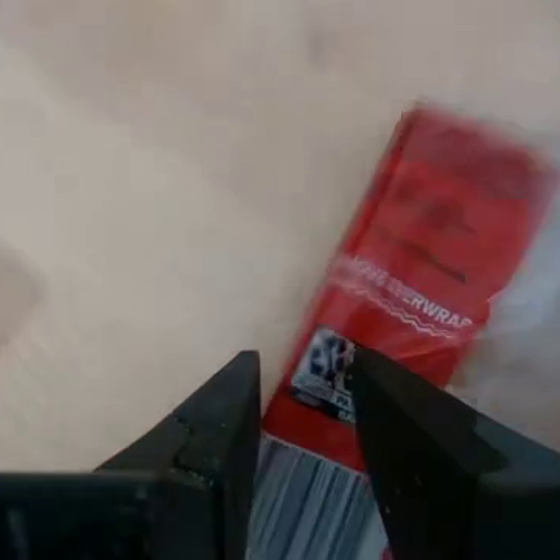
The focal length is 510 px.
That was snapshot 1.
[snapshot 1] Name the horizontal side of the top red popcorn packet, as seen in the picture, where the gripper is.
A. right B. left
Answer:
B.
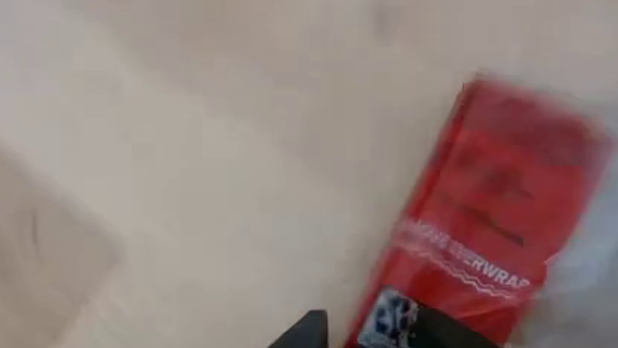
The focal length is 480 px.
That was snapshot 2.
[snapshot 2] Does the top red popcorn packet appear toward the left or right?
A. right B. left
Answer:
A.
